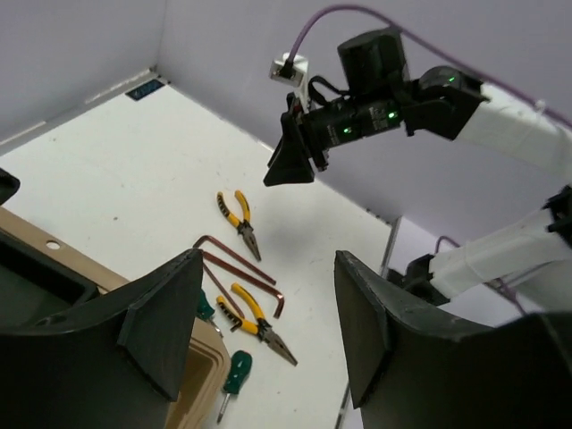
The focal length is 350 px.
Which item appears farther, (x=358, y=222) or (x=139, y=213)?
(x=358, y=222)

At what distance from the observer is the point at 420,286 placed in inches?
23.48

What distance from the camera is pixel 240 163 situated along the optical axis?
796mm

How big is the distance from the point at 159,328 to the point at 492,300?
3.062 feet

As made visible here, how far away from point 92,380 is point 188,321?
2.49 inches

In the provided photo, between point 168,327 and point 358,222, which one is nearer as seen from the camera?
point 168,327

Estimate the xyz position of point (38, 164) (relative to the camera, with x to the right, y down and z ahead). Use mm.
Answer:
(-418, -94, 604)

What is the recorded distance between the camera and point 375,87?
0.419 meters

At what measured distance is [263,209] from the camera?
2.418 ft

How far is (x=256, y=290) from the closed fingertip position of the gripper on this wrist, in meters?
0.484

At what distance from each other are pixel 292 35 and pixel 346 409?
2.361 ft

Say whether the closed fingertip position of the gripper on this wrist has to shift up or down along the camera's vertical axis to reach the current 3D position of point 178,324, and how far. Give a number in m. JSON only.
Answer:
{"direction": "down", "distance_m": 0.018}

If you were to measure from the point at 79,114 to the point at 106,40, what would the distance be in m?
0.160

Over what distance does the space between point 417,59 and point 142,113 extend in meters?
0.584

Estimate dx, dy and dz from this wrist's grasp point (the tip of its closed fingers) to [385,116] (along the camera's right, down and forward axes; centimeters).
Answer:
(13.7, -14.2, 28.3)

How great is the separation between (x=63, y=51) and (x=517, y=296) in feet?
3.780

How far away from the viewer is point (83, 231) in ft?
1.849

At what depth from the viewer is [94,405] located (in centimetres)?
6.8

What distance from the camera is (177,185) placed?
69.0 centimetres

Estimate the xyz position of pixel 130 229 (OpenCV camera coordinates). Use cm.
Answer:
(-25.3, 1.9, 59.8)

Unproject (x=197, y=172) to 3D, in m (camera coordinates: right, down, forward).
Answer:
(-0.171, -0.093, 0.729)

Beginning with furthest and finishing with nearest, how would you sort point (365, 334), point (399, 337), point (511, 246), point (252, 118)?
point (252, 118) > point (511, 246) > point (365, 334) > point (399, 337)

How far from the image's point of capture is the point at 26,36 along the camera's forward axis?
54.7cm

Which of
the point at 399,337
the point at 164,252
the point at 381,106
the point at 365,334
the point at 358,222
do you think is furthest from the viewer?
the point at 358,222

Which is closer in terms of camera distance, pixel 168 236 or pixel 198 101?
pixel 168 236

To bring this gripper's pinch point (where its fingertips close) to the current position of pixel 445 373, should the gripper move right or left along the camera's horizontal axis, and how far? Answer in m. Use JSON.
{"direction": "right", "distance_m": 0.030}

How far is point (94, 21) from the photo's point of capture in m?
0.646
